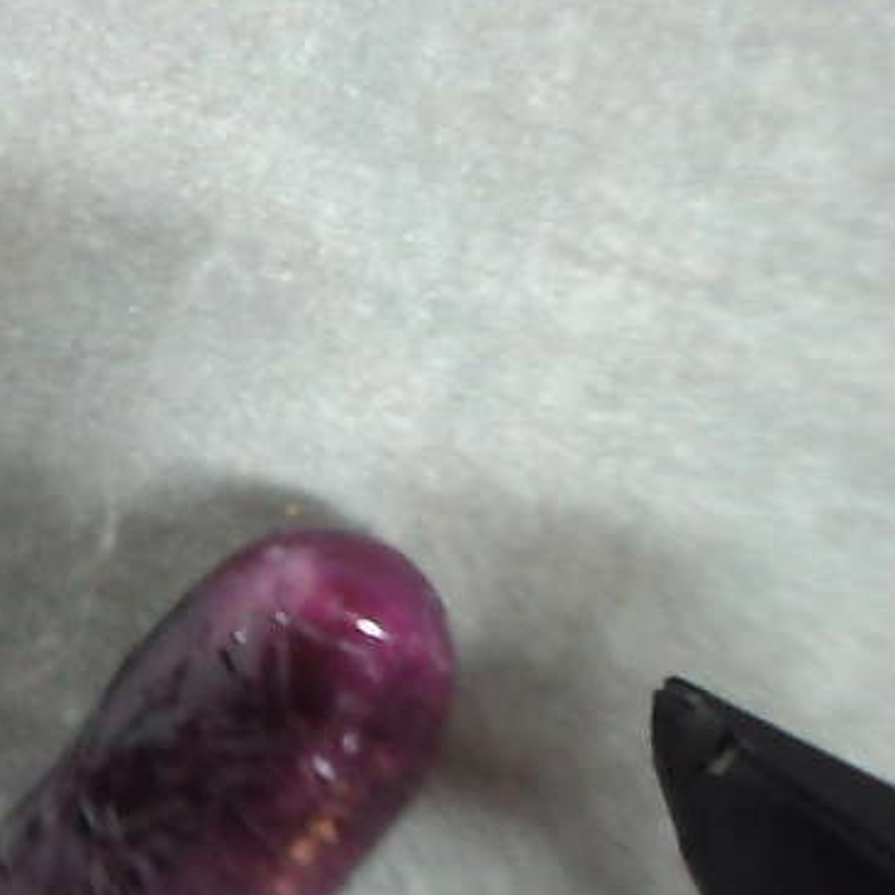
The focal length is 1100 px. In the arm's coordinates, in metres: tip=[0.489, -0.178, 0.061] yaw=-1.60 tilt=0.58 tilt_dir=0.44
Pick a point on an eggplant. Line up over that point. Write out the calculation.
Eggplant: pixel (218, 862)
Where the gripper would land: (312, 715)
Gap right in the picture ≈ -0.012 m
Gap up in the picture ≈ -0.019 m
Picture right, in the arm's axes = (cos(yaw), sin(yaw)) = (cos(-1.60), sin(-1.60)) = (-0.029, -1.000)
Picture up, in the arm's axes = (-sin(yaw), cos(yaw)) = (1.000, -0.029)
Move = gap right · picture right + gap up · picture up = -0.012 · (-0.029, -1.000) + (-0.019) · (1.000, -0.029) = (-0.019, 0.013) m
New position = tip + move = (0.489, -0.178) + (-0.019, 0.013) = (0.470, -0.165) m
Length of the move = √((-0.019)² + 0.013²) = 0.023 m
Lined up before the move (within 0.02 m)? 0.023 ≥ 0.02, so no
